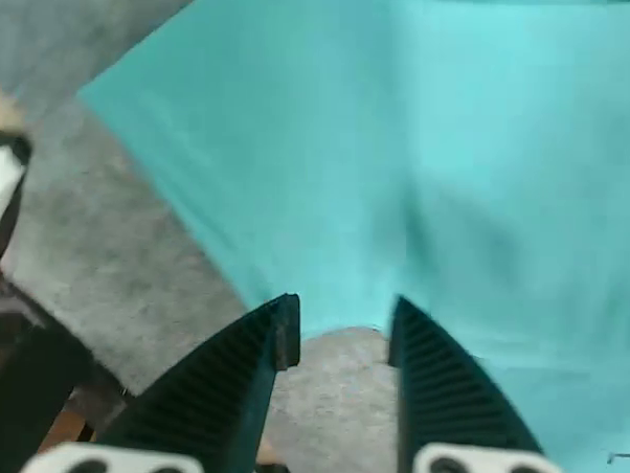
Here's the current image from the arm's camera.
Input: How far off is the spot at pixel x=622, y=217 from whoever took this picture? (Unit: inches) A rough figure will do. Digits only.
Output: 6
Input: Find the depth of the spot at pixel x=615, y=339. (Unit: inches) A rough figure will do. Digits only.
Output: 7
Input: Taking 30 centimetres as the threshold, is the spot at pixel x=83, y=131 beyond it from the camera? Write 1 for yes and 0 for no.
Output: 0
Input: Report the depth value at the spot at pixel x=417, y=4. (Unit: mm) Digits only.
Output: 124
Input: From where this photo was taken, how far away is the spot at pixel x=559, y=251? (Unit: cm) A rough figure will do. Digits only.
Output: 17
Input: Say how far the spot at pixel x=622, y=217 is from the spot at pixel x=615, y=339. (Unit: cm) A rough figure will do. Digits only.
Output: 6
